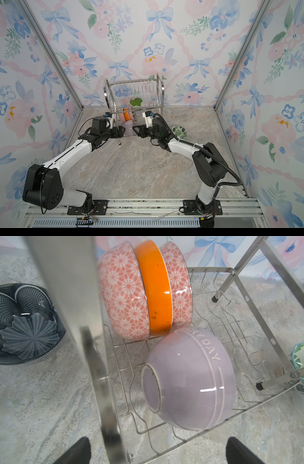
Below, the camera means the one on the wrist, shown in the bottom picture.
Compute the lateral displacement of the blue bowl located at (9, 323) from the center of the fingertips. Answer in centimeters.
Left: 22.2 cm.
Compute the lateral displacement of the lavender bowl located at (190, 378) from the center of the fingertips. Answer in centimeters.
Right: 2.8 cm.
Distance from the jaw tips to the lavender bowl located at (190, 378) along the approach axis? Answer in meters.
0.051 m.
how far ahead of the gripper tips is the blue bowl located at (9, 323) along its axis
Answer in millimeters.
163 mm.
